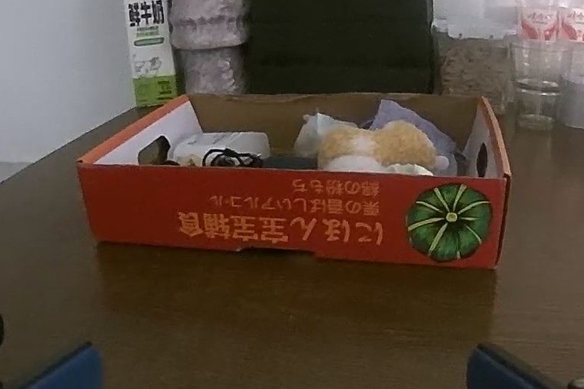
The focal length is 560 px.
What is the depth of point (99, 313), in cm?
36.9
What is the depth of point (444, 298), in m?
0.36
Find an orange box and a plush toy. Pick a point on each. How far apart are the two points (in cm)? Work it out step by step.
Orange box: pixel (404, 219), depth ≈ 38.2 cm
Plush toy: pixel (396, 148), depth ≈ 46.2 cm
Gap across the image ≈ 5.9 cm
Depth gap = 46.2 − 38.2 = 8.0 cm
Straight-line distance = √(gap across the image² + depth gap²) = √(5.9² + 8.0²) = 9.9 cm
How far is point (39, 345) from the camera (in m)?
0.34
